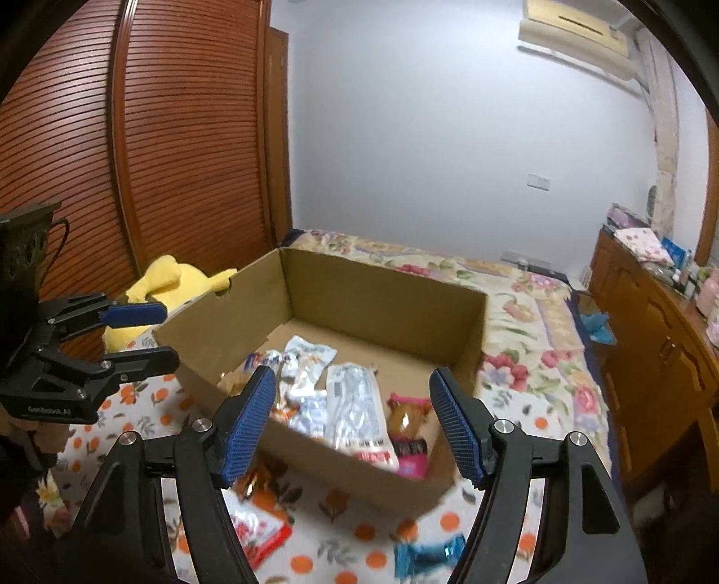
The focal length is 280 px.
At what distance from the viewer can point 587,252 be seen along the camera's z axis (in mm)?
1508

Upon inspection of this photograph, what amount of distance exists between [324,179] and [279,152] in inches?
17.02

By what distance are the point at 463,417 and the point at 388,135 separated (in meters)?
2.045

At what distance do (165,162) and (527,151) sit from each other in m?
2.009

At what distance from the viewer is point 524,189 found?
1539mm

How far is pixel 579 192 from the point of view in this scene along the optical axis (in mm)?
1342

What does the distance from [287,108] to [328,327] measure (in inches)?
86.39

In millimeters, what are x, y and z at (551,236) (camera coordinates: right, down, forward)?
(1456, -448, 1605)

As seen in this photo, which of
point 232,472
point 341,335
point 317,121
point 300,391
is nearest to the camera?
point 232,472

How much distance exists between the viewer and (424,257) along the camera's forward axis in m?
1.318

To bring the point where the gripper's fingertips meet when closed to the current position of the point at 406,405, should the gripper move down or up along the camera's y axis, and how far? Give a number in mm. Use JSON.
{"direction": "down", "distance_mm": 80}

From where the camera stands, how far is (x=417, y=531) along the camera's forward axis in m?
0.184

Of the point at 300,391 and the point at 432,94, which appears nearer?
the point at 300,391

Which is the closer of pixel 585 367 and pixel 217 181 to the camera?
pixel 585 367

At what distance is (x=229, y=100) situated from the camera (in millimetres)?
830

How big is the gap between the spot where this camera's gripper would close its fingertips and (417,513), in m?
0.160

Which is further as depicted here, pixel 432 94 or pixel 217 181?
pixel 432 94

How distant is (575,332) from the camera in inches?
32.19

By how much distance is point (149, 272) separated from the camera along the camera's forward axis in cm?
62.3

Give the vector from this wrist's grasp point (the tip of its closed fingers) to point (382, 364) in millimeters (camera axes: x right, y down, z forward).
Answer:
(42, 55, 246)

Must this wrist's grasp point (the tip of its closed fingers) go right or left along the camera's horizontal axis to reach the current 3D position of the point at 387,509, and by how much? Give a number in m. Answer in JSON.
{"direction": "right", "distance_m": 0.032}

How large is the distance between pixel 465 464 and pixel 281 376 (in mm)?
278

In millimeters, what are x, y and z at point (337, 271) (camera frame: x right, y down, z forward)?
(-19, -36, 381)

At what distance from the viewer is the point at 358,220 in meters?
2.178

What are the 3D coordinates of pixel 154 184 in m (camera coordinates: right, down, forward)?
(-0.648, -0.374, 0.685)

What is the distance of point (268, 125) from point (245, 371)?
1195 mm

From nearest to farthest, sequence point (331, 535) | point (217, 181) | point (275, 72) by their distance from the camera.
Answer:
point (331, 535) → point (217, 181) → point (275, 72)
